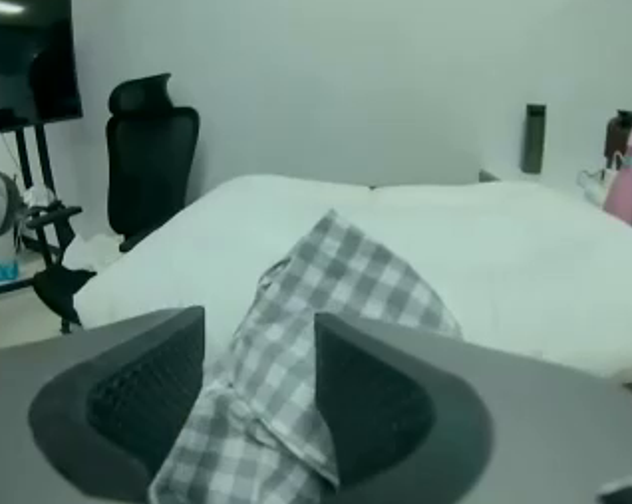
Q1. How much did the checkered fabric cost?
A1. The photo can't tell us its price.

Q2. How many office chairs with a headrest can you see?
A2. Just one

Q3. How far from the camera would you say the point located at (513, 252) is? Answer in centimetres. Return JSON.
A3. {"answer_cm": 30.5}

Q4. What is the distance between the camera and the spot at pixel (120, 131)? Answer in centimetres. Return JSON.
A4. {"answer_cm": 103.1}

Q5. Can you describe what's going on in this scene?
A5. A gripper with two dark, ridged jaws is holding or reaching around a grey and white checkered cloth. Behind it is a wide surface covered in white, like a bed, set against a plain pale wall. A black office chair and a dark screen on a stand are on the left, and a dark bottle-like cylinder and something pink are on the right.

